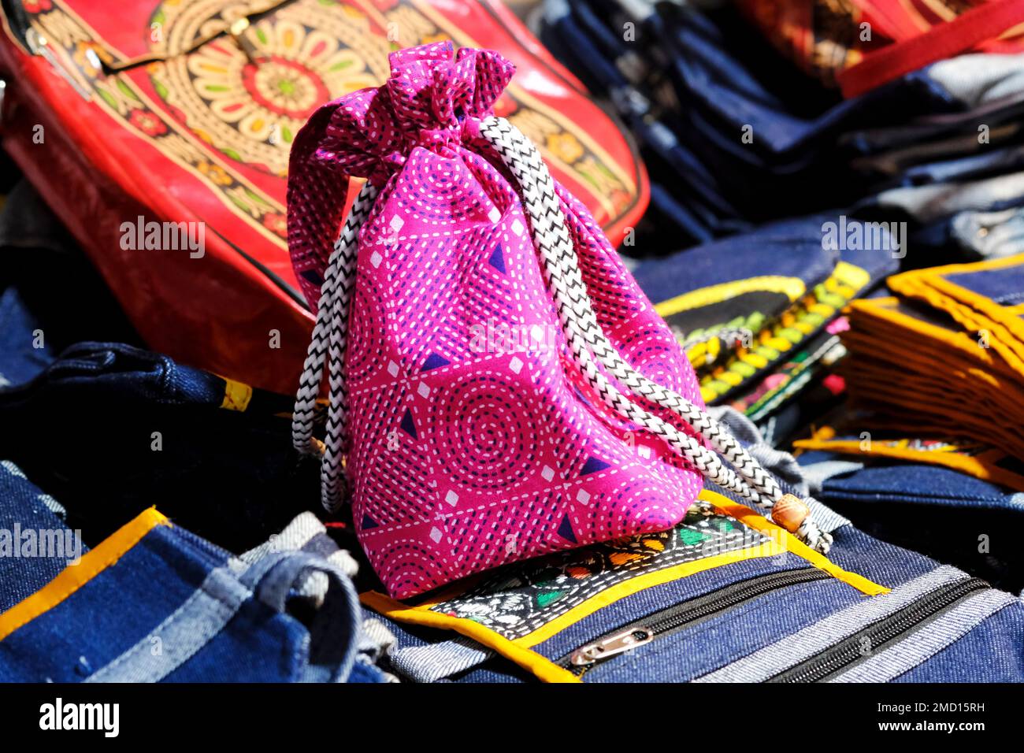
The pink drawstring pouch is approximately 14.3 cm in width.
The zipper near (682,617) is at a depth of 59.4 cm.
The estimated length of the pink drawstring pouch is 20.8 cm.
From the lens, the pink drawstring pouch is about 60.4 cm away.
